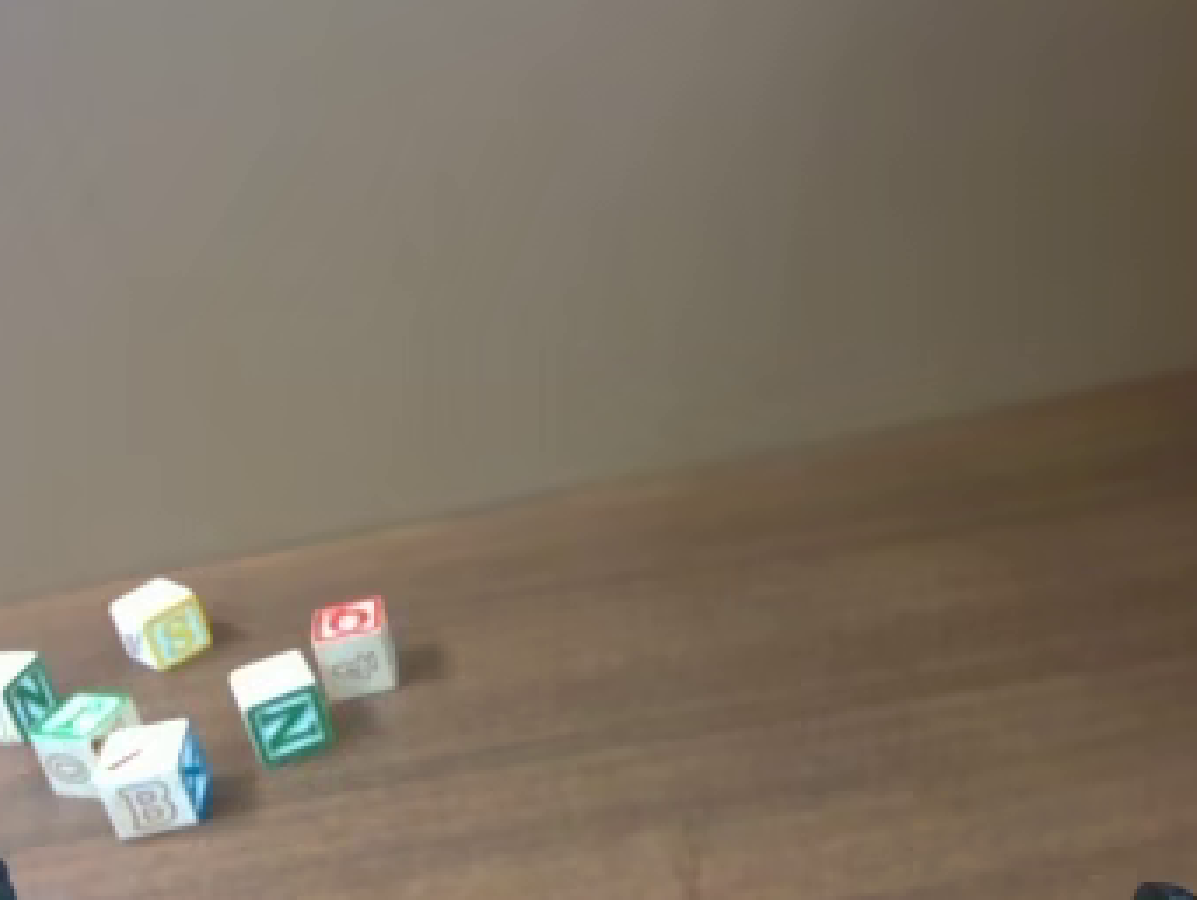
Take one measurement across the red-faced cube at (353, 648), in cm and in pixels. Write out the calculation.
True size ~ 4.0 cm
Endpoints: (344, 603), (364, 695)
Size in pixels = sqrt((364 - 344)**2 + (695 - 603)**2) = 94 px
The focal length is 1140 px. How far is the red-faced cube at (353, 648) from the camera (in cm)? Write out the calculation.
Distance from the camera = focal length * true size / size in pixels = 1140 * 4.0 / 94 = 48.5 cm
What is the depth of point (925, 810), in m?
0.365
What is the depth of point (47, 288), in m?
0.563
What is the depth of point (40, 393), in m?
0.585
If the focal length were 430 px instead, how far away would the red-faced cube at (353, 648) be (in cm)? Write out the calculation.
Distance from the camera = focal length * true size / size in pixels = 430 * 4.0 / 94 = 18.3 cm
